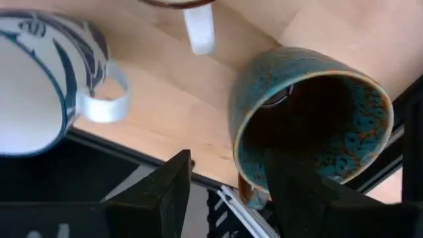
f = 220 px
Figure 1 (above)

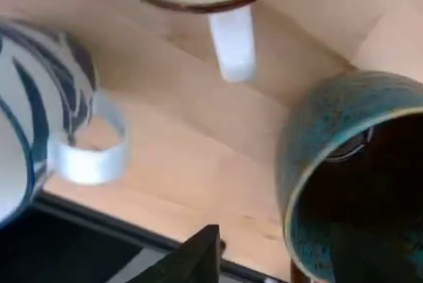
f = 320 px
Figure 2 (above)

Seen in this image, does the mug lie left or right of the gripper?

left

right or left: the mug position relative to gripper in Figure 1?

left

